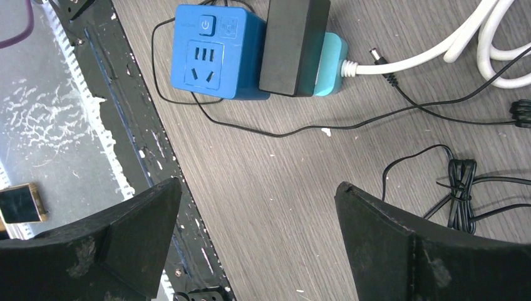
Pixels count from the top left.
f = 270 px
Operator: Which way should the gripper move sideways to get away from the blue socket block located at x=220, y=31, left or right?
Robot: right
Operator: Which way — left or right — should the gripper slide to avoid the black adapter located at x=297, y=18?
Robot: left
